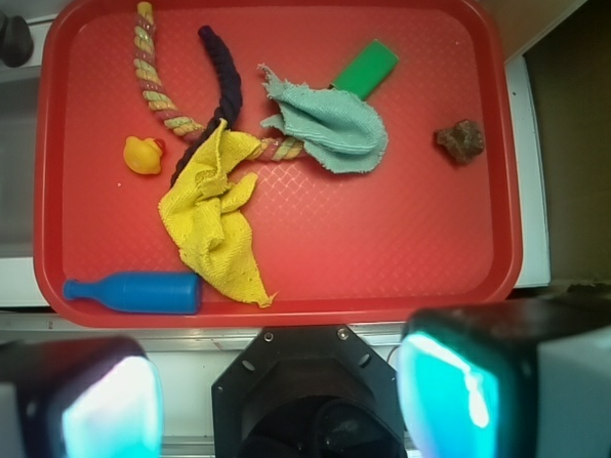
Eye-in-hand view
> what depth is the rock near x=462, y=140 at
291 millimeters
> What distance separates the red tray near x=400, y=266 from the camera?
290 millimeters
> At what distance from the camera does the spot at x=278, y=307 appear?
268 millimeters
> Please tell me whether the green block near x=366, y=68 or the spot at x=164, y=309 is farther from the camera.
the green block near x=366, y=68
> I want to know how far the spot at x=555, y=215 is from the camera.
307 millimeters
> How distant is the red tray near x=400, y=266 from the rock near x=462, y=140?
119 millimeters
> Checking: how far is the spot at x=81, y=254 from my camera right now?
264 millimeters
